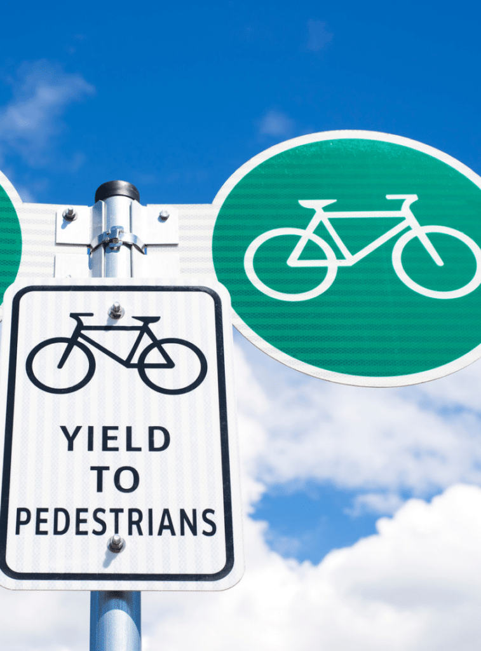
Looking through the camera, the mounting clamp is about 1.56 meters away.
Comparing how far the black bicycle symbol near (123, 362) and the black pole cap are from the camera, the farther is the black pole cap.
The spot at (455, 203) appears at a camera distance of 2.02 meters.
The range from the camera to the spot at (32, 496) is 1.30 meters.
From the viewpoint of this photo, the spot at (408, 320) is 1.86 meters away.
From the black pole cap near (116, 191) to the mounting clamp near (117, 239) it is 0.09 meters.
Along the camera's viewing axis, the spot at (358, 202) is 1.97 meters out.
